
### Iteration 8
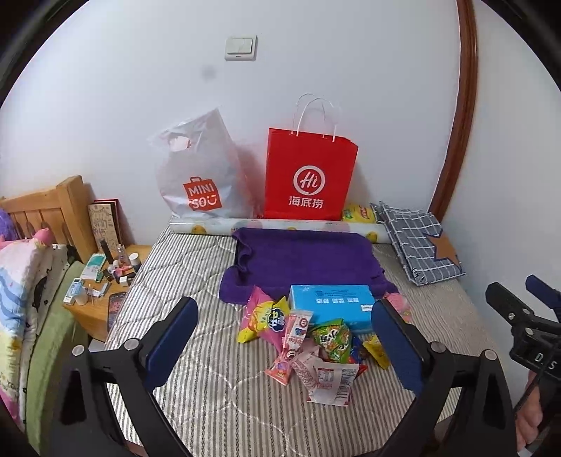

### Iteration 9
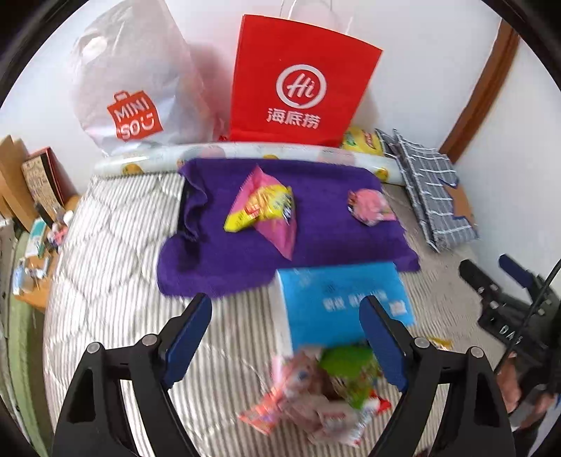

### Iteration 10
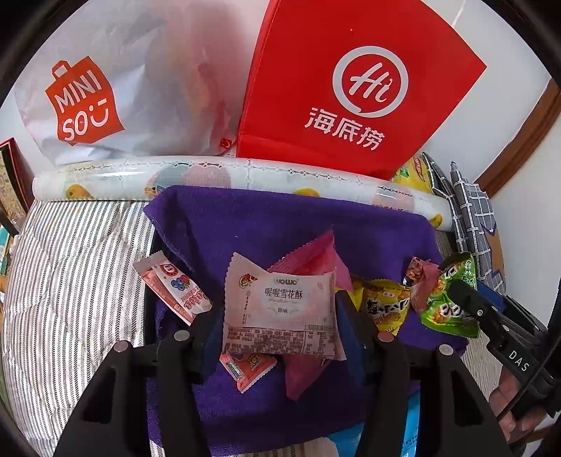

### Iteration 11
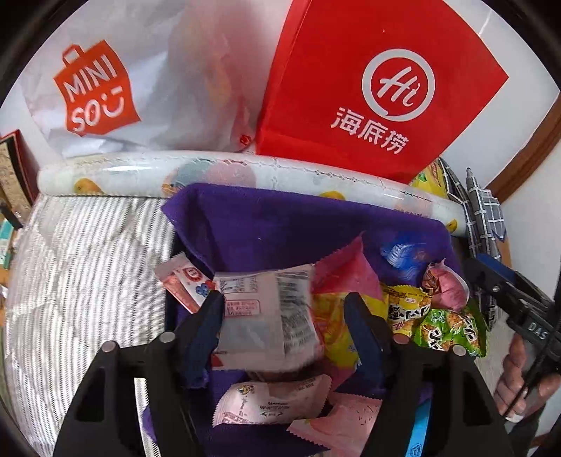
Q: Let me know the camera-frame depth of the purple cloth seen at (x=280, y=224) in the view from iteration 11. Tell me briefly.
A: Approximately 0.20 m.
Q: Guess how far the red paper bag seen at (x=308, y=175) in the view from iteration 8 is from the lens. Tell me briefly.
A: Roughly 0.55 m from the viewpoint.
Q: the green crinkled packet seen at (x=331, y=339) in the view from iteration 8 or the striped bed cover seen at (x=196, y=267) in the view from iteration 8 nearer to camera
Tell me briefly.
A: The green crinkled packet is in front.
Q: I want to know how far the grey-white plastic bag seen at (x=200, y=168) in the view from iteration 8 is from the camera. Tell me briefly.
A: 0.47 m.
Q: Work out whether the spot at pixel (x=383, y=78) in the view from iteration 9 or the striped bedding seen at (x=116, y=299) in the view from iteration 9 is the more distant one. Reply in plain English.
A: Looks like the spot at pixel (x=383, y=78) in the view from iteration 9.
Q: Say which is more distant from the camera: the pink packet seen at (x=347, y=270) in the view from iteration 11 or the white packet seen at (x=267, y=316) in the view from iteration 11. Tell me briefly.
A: The farther one is the pink packet.
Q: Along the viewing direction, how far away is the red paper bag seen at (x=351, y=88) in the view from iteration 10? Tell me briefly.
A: Somewhere near 0.17 m.
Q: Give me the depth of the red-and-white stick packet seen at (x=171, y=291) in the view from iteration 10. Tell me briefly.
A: Its depth is about 0.12 m.
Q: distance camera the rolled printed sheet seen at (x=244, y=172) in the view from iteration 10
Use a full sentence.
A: The rolled printed sheet seen at (x=244, y=172) in the view from iteration 10 sits about 0.19 m away.
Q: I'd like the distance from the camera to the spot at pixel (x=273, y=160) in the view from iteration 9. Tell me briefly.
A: It's roughly 0.35 m from the lens.
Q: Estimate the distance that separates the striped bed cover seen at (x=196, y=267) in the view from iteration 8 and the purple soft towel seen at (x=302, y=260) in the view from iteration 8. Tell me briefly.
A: Approximately 0.25 m.
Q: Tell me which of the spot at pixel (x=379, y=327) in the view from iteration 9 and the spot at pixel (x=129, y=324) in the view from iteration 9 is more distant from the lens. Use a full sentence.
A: The spot at pixel (x=129, y=324) in the view from iteration 9 lies farther out.
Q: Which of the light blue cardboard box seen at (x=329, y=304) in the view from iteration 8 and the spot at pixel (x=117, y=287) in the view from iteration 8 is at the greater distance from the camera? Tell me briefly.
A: the spot at pixel (x=117, y=287) in the view from iteration 8
